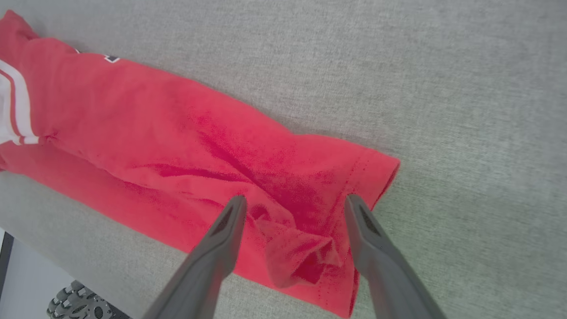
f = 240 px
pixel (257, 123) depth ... 6 in
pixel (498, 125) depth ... 5 in
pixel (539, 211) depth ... 5 in
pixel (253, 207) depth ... 5 in
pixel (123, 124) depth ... 7 in
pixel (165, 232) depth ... 7 in
